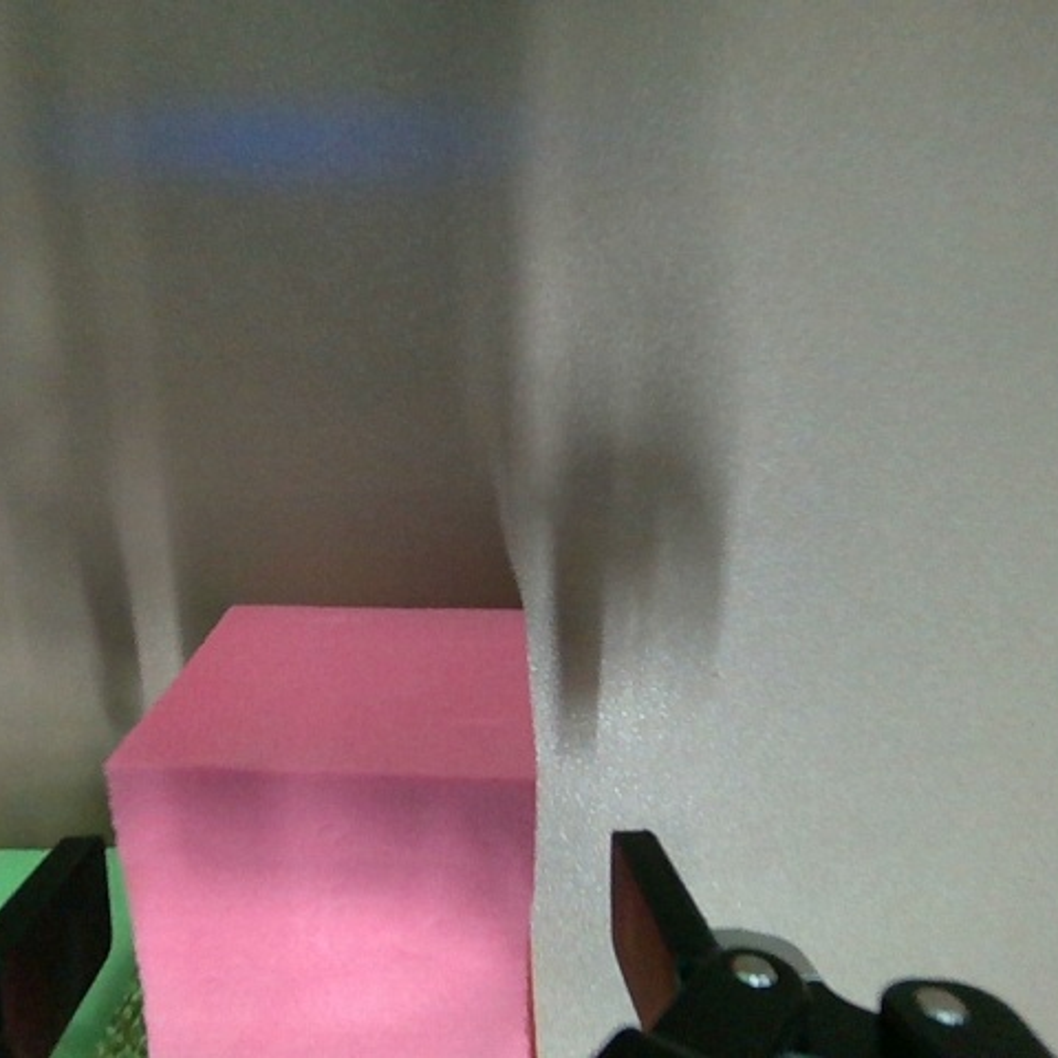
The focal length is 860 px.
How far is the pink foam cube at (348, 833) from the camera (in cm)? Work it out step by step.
Actual size: about 5.8 cm
Endpoints: (117, 833), (534, 833)
Apparent size = 534 - 117 = 417 px
Depth = focal length * actual size / apparent size = 860 * 5.8 / 417 = 12.0 cm
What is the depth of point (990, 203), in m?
0.145
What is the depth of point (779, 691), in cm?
17.2
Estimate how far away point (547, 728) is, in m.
0.178
